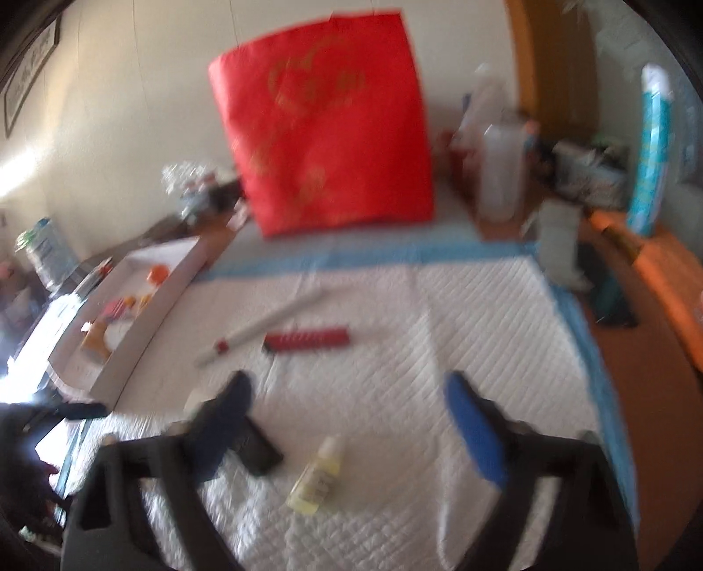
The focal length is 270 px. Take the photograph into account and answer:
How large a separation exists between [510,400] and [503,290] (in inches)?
4.92

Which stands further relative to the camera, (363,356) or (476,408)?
(363,356)

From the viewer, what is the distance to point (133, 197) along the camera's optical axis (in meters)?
0.81

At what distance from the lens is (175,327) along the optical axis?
0.29m

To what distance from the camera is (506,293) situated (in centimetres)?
24.3

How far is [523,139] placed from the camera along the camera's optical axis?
24.8 cm

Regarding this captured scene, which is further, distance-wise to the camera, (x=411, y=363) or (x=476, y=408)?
(x=411, y=363)

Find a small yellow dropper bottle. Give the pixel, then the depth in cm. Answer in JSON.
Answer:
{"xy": [317, 478], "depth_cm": 14.4}

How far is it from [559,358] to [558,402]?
0.04m

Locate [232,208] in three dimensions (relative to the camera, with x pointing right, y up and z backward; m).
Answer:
(-0.273, 0.203, -0.569)

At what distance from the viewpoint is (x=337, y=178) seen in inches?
12.30

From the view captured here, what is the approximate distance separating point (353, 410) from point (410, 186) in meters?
0.26

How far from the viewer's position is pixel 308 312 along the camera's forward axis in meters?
0.27

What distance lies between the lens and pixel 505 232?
1.056ft

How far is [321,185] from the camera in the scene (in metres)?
0.32

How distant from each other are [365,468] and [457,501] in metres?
0.07

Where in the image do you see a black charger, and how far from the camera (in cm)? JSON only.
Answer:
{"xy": [259, 452], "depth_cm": 15.0}

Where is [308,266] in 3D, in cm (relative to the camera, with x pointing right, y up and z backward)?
(-5.1, 3.6, -33.5)
